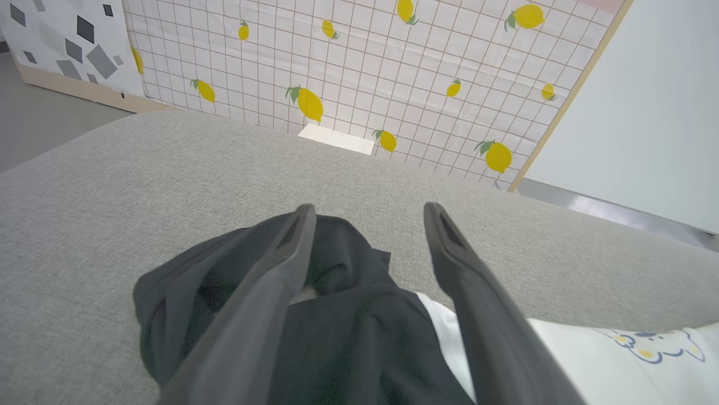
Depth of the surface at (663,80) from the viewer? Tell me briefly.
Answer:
The camera is 73.0 cm from the surface at (663,80).
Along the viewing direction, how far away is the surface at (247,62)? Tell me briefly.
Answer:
Roughly 75.8 cm.
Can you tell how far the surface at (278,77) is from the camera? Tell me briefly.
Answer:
About 76.8 cm from the camera.
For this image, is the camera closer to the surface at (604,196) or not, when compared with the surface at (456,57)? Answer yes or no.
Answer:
no
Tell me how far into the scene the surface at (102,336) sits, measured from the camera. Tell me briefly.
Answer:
It's about 14.0 cm away.
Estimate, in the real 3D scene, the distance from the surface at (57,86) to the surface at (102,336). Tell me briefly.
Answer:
Just about 126.9 cm.
